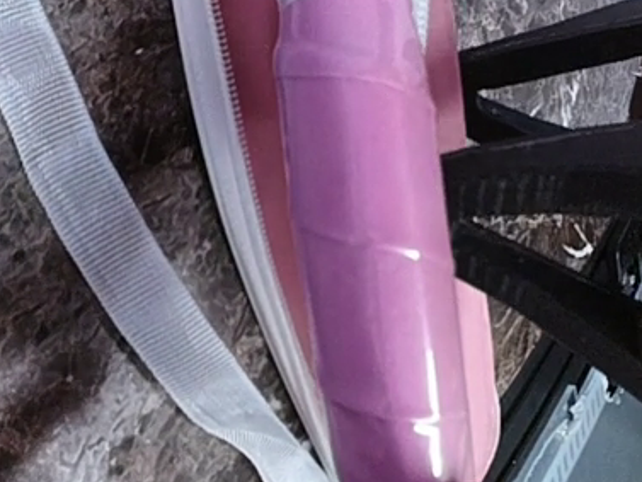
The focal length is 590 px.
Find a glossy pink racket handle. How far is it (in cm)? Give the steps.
Pixel: (365, 176)
Opposite edges: (307, 282), (452, 265)
Apparent size = √((452 - 307)² + (282 - 265)²) = 146 px
Actual size ≈ 2.2 cm
Depth = focal length · actual size / apparent size = 590 · 2.2 / 146 = 8.9 cm
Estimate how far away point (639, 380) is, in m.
0.109
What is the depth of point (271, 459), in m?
0.159
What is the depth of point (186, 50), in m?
0.133
